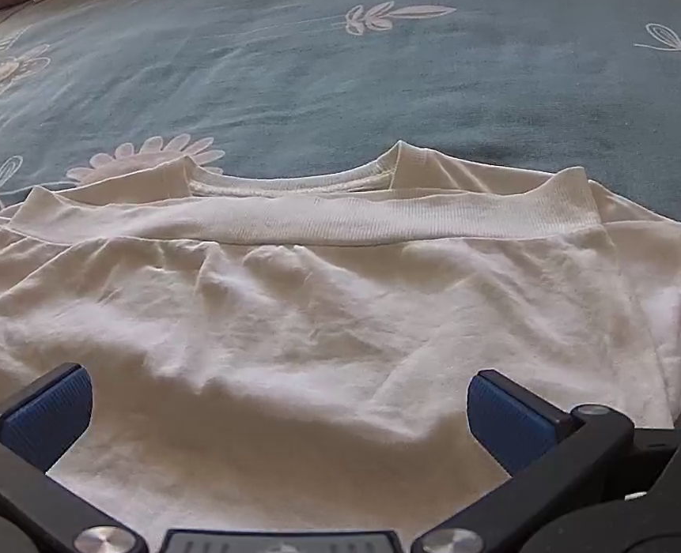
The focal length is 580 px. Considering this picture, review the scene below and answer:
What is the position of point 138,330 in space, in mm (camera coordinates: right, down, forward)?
(-99, 28, 279)

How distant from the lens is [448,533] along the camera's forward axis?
62 millimetres

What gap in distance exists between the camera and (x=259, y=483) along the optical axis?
0.733 ft

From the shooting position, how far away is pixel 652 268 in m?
0.26

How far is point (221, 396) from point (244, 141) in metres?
0.24

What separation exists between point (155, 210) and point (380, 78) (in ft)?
0.70

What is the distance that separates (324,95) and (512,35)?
0.18 meters

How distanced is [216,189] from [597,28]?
363 millimetres

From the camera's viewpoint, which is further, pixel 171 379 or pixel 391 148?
pixel 391 148

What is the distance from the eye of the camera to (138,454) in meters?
0.24

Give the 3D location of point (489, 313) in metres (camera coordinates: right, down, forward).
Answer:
(0.063, 0.016, 0.245)

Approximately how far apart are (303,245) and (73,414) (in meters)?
0.19

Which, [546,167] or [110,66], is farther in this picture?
[110,66]

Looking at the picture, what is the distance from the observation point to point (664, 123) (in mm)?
342

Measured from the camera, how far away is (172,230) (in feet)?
1.06

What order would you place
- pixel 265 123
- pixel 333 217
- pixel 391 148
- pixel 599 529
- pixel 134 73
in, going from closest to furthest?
pixel 599 529
pixel 333 217
pixel 391 148
pixel 265 123
pixel 134 73

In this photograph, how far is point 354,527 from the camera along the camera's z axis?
0.20 metres

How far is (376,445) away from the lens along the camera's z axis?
0.708ft

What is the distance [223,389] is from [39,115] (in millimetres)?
448

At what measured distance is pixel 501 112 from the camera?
0.38m

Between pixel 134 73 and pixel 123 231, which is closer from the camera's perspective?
pixel 123 231

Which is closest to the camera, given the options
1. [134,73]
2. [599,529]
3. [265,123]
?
[599,529]

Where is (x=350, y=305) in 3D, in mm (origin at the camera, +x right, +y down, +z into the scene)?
(5, 13, 266)
